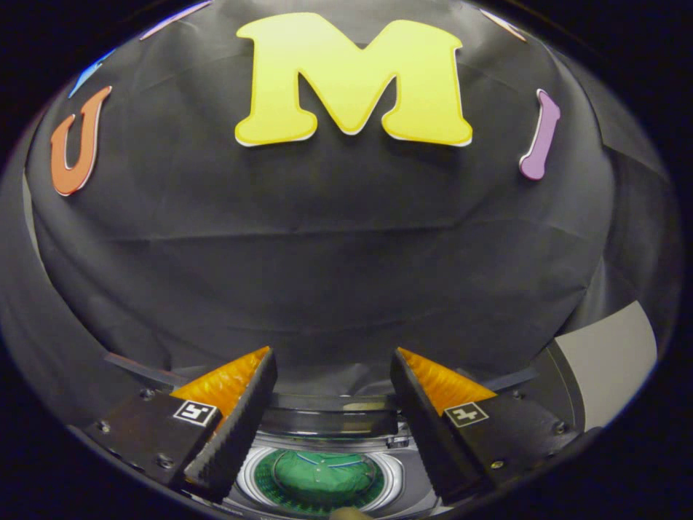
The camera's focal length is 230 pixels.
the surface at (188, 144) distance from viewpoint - 26 centimeters
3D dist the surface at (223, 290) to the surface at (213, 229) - 17 centimeters
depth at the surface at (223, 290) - 46 centimeters
